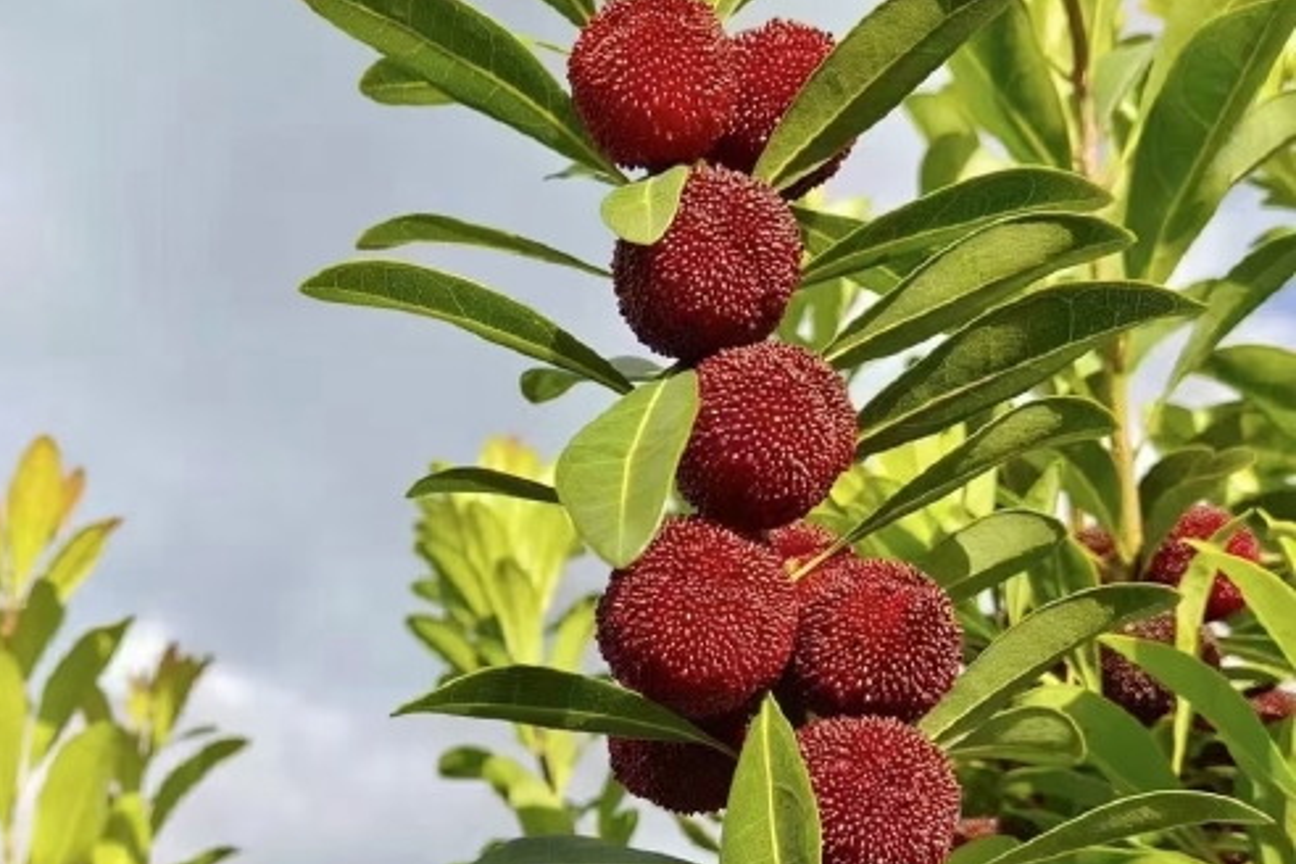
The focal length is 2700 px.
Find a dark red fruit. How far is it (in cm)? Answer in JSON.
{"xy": [699, 620], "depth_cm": 36.8}
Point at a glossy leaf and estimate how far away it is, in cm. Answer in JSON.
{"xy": [462, 312], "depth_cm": 39.2}
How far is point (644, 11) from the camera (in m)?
0.39
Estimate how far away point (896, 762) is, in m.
0.37
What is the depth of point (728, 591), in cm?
37.2
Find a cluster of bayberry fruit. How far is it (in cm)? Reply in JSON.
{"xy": [759, 588], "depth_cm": 37.5}
